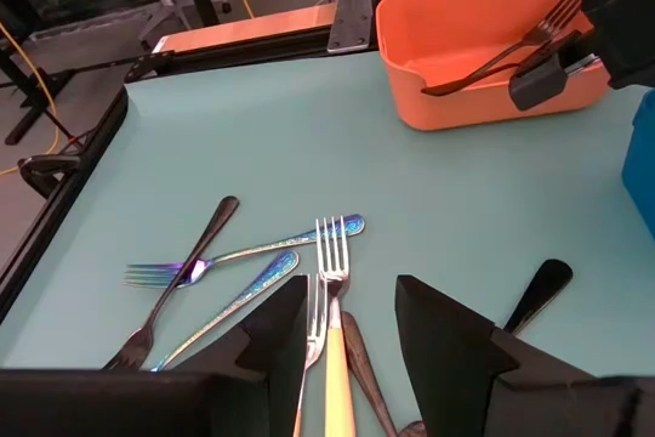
How far would my fingertips travel in a straight line to get to the dark fork at 131,356? Report lengths in millimetres.
around 257 mm
Is the silver fork at 317,313 at a distance of less than 300 mm from the tips of the gripper fingers?
yes
